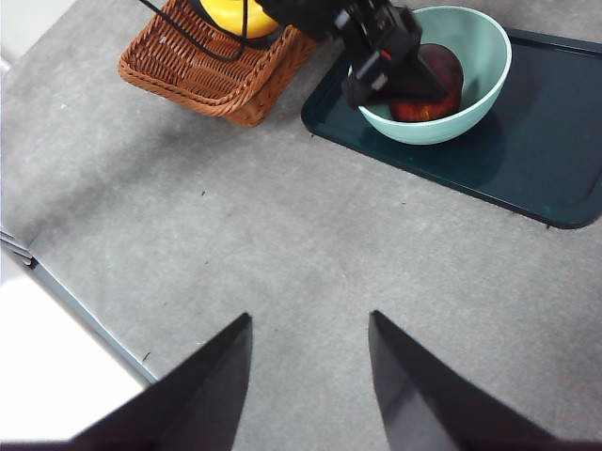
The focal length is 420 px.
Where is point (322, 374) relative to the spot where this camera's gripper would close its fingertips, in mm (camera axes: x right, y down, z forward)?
(9, 79, 183)

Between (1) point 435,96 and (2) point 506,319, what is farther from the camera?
(1) point 435,96

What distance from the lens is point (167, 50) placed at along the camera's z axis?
48.8 cm

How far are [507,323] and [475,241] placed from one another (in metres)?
0.06

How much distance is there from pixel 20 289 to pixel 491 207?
46.3 cm

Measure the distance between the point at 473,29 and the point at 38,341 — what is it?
47.5cm

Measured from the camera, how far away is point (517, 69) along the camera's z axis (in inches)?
14.34

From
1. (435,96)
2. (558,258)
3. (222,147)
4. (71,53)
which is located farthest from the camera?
(71,53)

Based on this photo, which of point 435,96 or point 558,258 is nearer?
point 558,258

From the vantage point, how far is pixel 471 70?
1.155 feet

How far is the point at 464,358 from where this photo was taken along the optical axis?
281mm

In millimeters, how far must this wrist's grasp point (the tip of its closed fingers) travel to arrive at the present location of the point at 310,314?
209

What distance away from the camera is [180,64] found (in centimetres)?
49.7

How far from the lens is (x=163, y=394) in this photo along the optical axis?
79 mm

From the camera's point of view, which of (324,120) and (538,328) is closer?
(538,328)

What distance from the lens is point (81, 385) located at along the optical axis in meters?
0.37

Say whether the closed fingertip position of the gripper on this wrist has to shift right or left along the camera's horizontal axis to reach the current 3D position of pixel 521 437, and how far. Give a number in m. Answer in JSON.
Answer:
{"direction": "right", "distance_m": 0.032}

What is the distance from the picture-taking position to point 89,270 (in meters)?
0.42

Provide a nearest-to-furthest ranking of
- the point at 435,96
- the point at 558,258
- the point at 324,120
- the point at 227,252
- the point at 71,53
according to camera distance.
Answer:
the point at 558,258, the point at 435,96, the point at 227,252, the point at 324,120, the point at 71,53

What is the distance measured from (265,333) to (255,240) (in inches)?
3.32

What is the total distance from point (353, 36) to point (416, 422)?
0.842ft

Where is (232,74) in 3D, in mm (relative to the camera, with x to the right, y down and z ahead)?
(-84, -167, 473)

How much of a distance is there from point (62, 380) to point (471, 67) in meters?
0.44

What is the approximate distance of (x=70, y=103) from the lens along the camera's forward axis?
0.57 metres

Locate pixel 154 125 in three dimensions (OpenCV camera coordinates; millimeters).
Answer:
(-178, -115, 493)

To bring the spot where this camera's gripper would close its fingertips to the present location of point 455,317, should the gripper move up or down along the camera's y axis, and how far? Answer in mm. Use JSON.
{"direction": "down", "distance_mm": 35}

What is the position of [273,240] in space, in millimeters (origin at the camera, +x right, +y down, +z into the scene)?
(-31, 14, 370)
